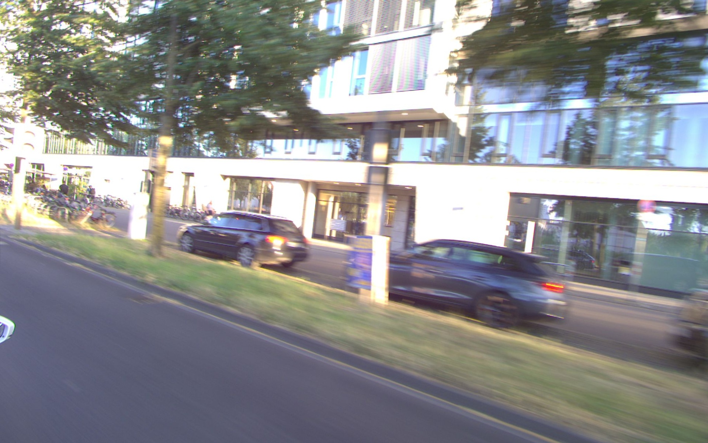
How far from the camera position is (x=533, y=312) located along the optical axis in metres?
6.20

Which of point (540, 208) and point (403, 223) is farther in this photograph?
point (403, 223)

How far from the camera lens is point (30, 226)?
13095mm

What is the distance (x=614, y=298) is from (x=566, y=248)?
155 inches

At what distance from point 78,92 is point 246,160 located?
39.9 feet

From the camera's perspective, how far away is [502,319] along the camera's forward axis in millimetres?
6458

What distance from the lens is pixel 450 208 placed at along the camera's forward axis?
60.0ft

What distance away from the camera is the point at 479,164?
17.8m

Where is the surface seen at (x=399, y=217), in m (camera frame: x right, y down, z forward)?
(2.68, -0.83, 22.11)

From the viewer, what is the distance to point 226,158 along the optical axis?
2757cm

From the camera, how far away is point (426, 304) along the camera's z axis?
797 cm

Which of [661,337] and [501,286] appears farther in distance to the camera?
[661,337]

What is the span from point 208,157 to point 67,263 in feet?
74.3

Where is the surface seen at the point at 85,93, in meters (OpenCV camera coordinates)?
(-10.42, -5.13, 14.05)

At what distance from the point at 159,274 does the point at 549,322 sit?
23.1 ft

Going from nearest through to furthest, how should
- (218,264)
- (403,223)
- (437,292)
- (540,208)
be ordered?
(437,292), (218,264), (540,208), (403,223)

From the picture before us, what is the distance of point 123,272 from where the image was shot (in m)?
6.92

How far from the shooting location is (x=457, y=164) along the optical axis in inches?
724

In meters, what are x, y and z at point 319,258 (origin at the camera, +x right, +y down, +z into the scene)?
(-1.40, 1.03, 14.30)

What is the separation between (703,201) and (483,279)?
498 inches

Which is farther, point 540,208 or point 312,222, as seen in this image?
point 312,222

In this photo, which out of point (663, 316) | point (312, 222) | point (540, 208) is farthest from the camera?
point (312, 222)

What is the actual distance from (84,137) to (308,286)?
13.3 metres
